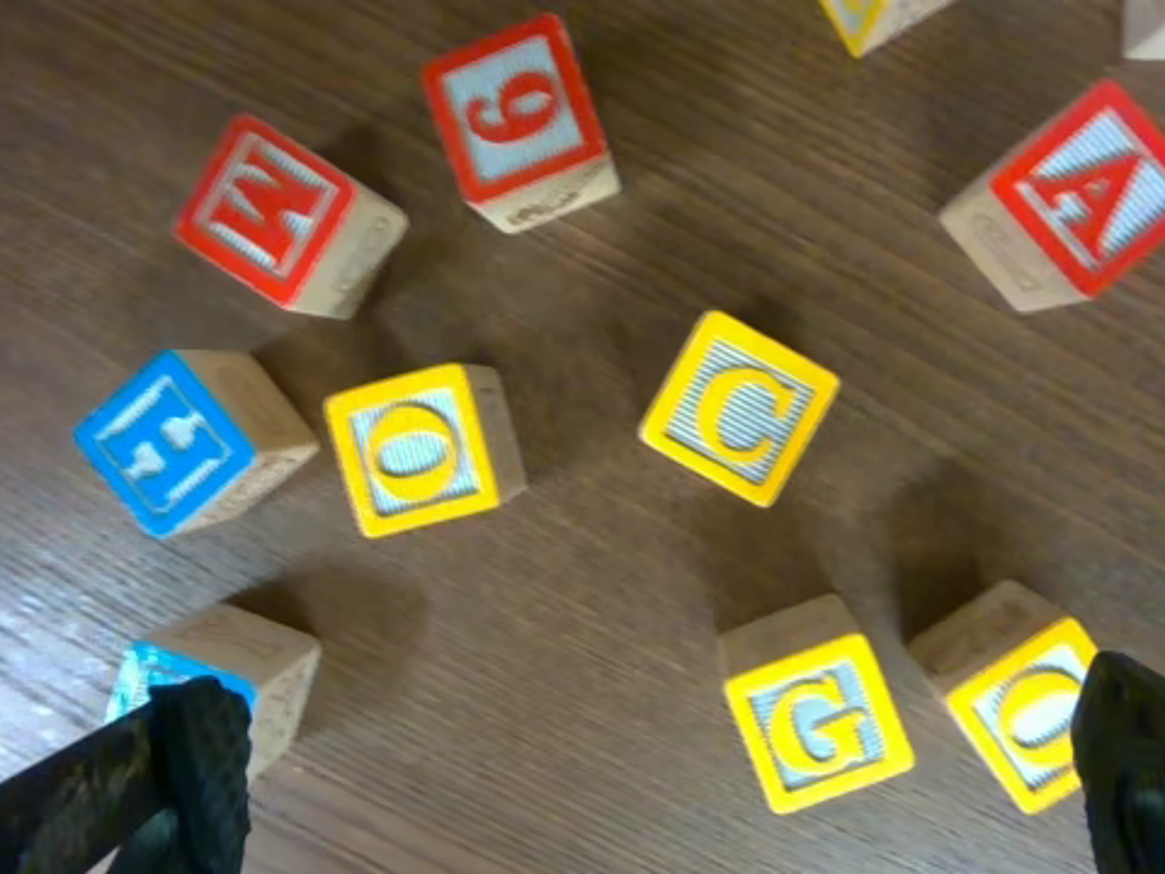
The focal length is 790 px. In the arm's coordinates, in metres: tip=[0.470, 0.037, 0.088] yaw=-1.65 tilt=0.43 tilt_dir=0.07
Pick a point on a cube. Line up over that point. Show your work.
Cube: pixel (195, 438)
Going straight down, the gripper lands at: (659, 565)
Error right in the image ≈ -0.095 m
Error up in the image ≈ 0.032 m
Image right, in the arm's axes = (cos(yaw), sin(yaw)) = (cos(-1.65), sin(-1.65)) = (-0.079, -0.997)
Image up, in the arm's axes = (-sin(yaw), cos(yaw)) = (0.997, -0.079)
Move = error right × image right + error up × image up = -0.095 × (-0.079, -0.997) + 0.032 × (0.997, -0.079) = (0.039, 0.092) m
New position = tip + move = (0.470, 0.037) + (0.039, 0.092) = (0.509, 0.129) m
Distance to move = √(0.039² + 0.092²) = 0.100 m
Lined up before the move (within 0.02 m)? 0.100 ≥ 0.02, so no
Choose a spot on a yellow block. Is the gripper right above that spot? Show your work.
Yellow block: pixel (423, 423)
Going straight down, the gripper lands at: (659, 565)
Error right in the image ≈ -0.046 m
Error up in the image ≈ 0.034 m
Image right, in the arm's axes = (cos(yaw), sin(yaw)) = (cos(-1.65), sin(-1.65)) = (-0.079, -0.997)
Image up, in the arm's axes = (-sin(yaw), cos(yaw)) = (0.997, -0.079)
Move = error right × image right + error up × image up = -0.046 × (-0.079, -0.997) + 0.034 × (0.997, -0.079) = (0.038, 0.043) m
New position = tip + move = (0.470, 0.037) + (0.038, 0.043) = (0.508, 0.080) m
Distance to move = √(0.038² + 0.043²) = 0.057 m
Lined up (within 0.02 m)? 0.057 ≥ 0.02, so no
